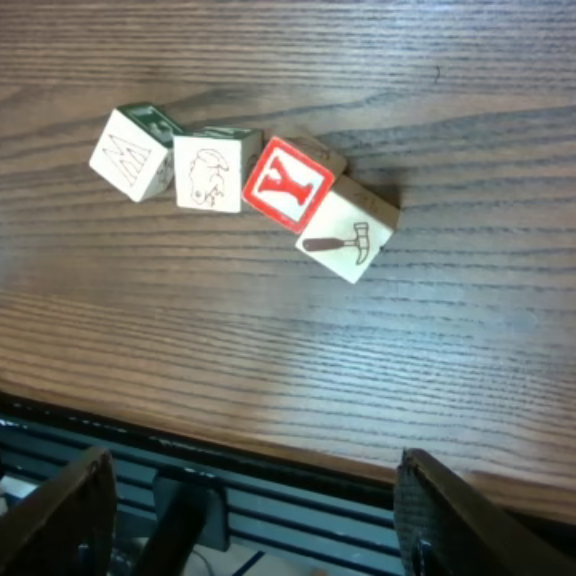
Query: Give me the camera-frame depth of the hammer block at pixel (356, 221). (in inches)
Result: Estimated at 8.1 in.
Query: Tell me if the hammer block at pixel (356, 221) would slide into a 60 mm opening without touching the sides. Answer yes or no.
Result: Yes.
